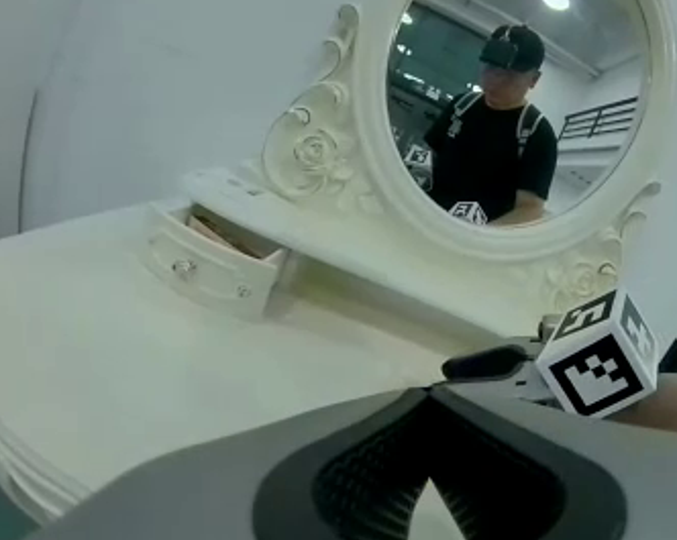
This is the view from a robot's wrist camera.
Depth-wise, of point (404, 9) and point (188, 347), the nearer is point (188, 347).
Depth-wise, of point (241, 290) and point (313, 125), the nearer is point (241, 290).
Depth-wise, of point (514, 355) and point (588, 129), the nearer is point (514, 355).
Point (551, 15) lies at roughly 34.0 centimeters from the camera.
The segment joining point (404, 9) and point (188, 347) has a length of 53.8 centimeters.
